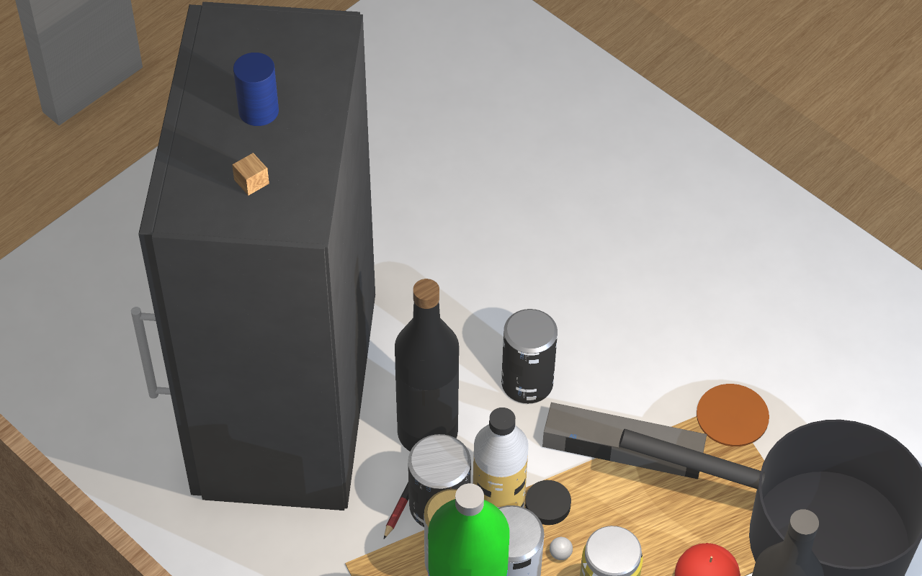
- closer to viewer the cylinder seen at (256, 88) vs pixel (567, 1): cylinder seen at (256, 88)
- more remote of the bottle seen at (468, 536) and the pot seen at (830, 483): pot
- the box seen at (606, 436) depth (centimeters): 246
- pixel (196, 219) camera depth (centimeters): 203
